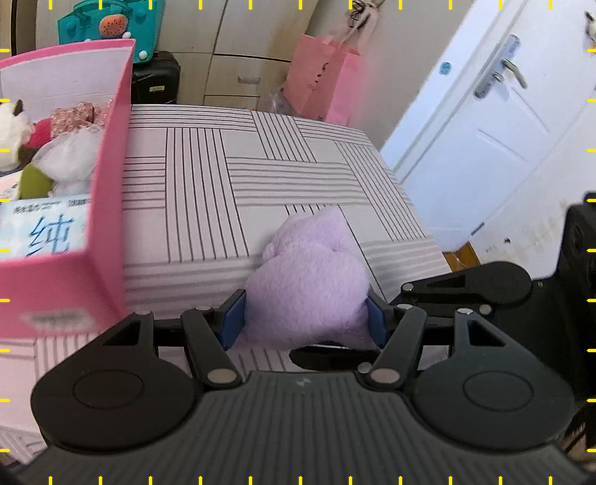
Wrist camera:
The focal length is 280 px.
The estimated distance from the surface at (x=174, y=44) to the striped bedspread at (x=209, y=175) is 83 cm.
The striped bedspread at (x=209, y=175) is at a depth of 29 cm.
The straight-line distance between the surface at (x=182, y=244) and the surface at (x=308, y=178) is 18 cm.
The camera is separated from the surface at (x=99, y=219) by 11 cm.
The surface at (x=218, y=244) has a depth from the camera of 24 cm.
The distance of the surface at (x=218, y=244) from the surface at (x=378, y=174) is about 28 cm.
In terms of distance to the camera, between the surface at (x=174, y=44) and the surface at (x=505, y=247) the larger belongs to the surface at (x=505, y=247).
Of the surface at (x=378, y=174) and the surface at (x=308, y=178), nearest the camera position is the surface at (x=308, y=178).
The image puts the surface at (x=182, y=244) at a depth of 23 cm.
